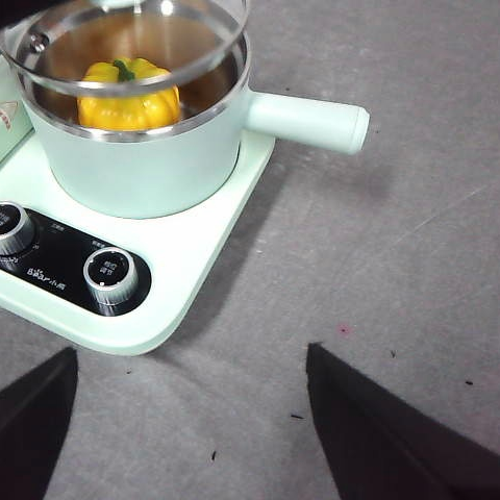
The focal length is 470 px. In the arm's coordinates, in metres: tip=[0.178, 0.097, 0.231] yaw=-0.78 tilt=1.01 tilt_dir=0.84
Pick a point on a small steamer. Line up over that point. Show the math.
Small steamer: at (145, 145)
Going straight down, the gripper lands at: (213, 498)
Offset right in the picture ≈ -0.034 m
Offset up in the picture ≈ 0.168 m
Picture right, in the arm's axes = (cos(yaw), sin(yaw)) = (cos(-0.78), sin(-0.78)) = (0.711, -0.703)
Picture up, in the arm's axes = (-sin(yaw), cos(yaw)) = (0.703, 0.711)
Move = offset right * picture right + offset up * picture up = -0.034 * (0.711, -0.703) + 0.168 * (0.703, 0.711) = (0.094, 0.143) m
Target = tip + move = (0.178, 0.097) + (0.094, 0.143) = (0.272, 0.240) m
Distance to move = sqrt(0.094^2 + 0.143^2) = 0.171 m
Lined up before the move (within 0.02 m)? 0.171 >= 0.02, so no
